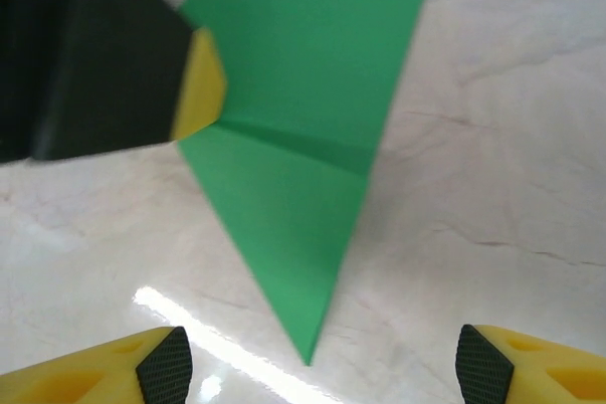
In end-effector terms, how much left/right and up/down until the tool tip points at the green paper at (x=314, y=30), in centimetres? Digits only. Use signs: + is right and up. -0.4, +6.1
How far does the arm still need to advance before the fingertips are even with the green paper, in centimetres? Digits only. 13.5
